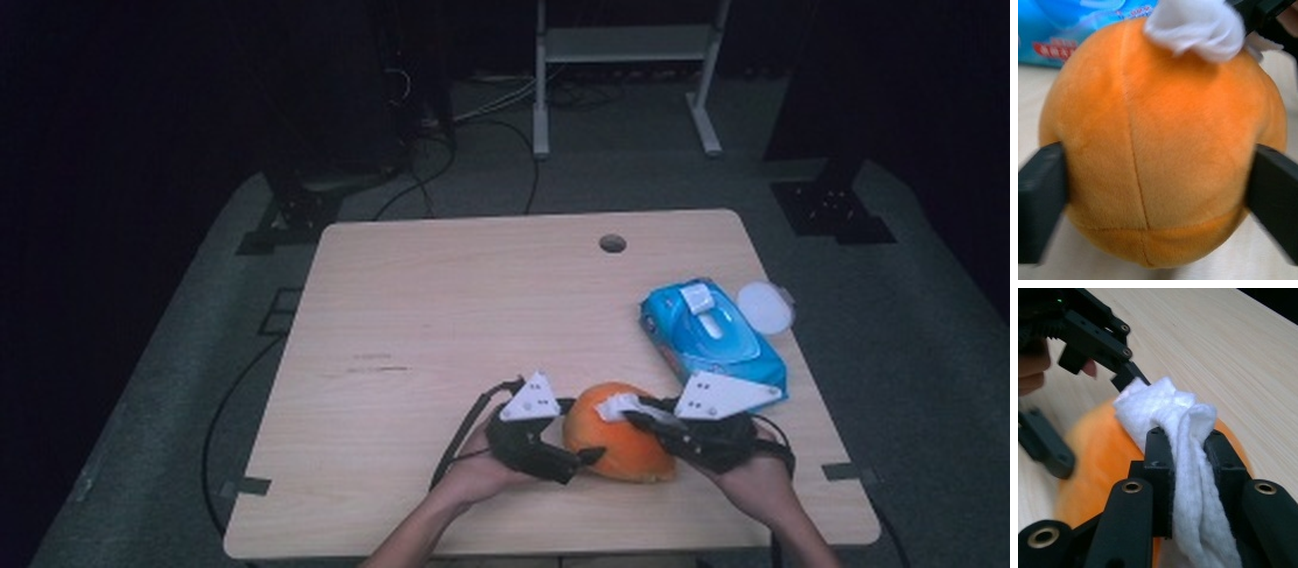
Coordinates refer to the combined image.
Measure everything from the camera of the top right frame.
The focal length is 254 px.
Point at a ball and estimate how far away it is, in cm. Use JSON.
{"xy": [1159, 152], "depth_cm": 7.3}
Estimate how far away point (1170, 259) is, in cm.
8.4
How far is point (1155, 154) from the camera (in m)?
0.073
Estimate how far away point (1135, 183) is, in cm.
7.5
